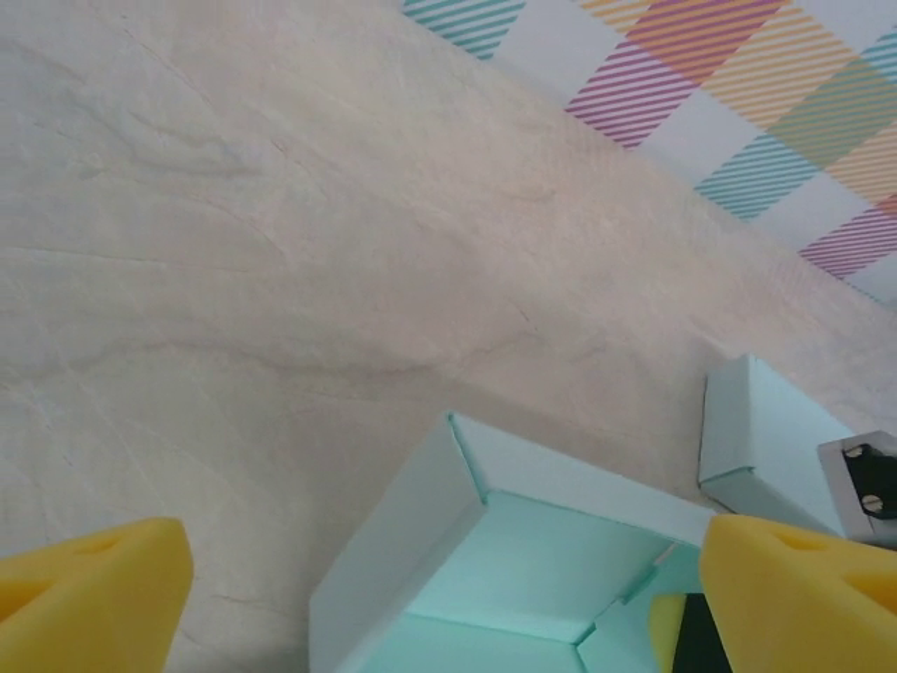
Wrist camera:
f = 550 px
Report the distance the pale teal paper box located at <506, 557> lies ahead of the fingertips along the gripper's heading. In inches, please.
3.3 in from the fingertips.
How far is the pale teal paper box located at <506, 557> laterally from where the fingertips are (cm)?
2.5 cm to the right to line up with the pale teal paper box located at <506, 557>.
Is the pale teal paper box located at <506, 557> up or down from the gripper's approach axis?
To aim directly at the pale teal paper box located at <506, 557>, the end effector must shift, in its own frame, down.
